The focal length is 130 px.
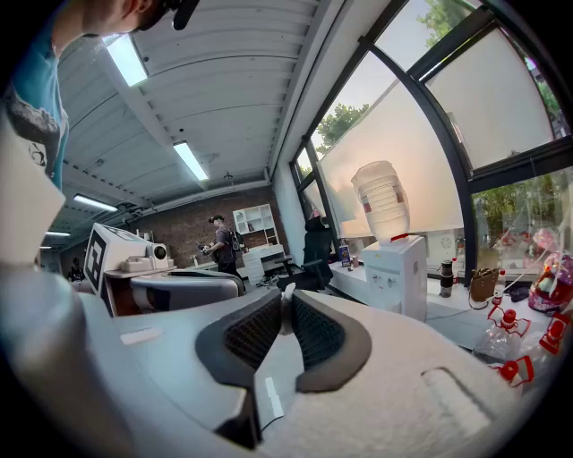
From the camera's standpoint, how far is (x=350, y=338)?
0.044 m

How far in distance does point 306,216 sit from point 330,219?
106.3cm

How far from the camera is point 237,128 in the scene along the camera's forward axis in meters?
1.852

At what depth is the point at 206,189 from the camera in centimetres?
334.6

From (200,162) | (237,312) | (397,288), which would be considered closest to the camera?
(237,312)

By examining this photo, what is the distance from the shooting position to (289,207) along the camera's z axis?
3.201 meters

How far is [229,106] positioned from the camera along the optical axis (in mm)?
1388

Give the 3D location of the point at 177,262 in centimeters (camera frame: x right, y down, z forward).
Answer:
(-316.6, 104.3, 322.2)

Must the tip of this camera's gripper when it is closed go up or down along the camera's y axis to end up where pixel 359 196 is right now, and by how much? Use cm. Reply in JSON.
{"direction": "up", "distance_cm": 24.2}

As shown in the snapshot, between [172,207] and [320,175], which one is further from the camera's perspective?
[172,207]

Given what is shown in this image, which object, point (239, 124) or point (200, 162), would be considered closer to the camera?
point (239, 124)

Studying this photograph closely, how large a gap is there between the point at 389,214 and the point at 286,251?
3.422 meters

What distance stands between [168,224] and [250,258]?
2724 millimetres

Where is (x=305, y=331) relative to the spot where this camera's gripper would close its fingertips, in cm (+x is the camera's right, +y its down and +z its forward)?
(1.9, 1.8, -2.8)

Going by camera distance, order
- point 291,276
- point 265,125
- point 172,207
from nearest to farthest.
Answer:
point 291,276
point 265,125
point 172,207

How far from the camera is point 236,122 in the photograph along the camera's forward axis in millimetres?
1719

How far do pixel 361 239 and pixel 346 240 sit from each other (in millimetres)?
314

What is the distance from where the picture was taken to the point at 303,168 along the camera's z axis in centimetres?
270.7

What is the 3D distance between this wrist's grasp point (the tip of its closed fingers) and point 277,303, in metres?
0.015

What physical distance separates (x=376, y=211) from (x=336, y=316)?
770 millimetres

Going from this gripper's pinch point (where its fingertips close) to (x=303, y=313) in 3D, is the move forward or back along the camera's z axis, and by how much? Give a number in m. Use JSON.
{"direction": "back", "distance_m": 0.026}

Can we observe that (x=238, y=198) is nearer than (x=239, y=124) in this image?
No

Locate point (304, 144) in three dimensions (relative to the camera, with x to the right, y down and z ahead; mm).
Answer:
(311, -1467, 2194)

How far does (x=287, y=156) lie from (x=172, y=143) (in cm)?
224.8

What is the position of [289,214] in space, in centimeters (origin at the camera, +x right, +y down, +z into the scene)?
(5.4, -30.2, 330.9)

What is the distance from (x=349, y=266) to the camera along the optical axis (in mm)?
1668

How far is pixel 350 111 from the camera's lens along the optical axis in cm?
116.5
